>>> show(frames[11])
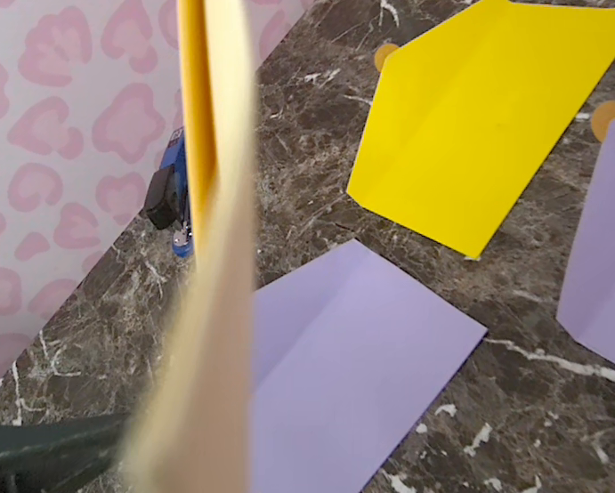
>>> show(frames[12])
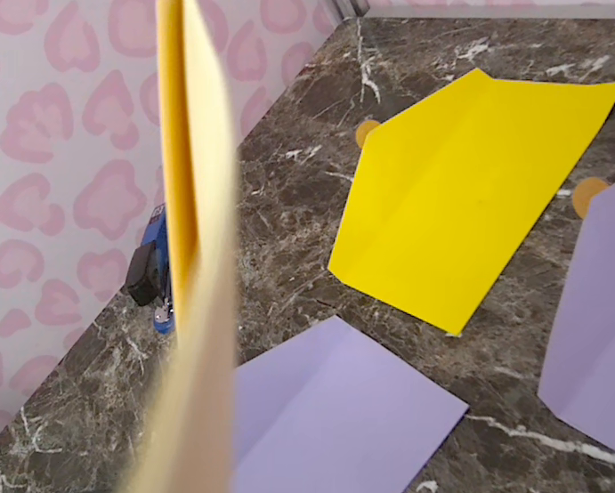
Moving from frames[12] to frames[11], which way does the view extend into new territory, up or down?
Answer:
Down.
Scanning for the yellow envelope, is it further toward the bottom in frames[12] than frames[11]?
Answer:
Yes.
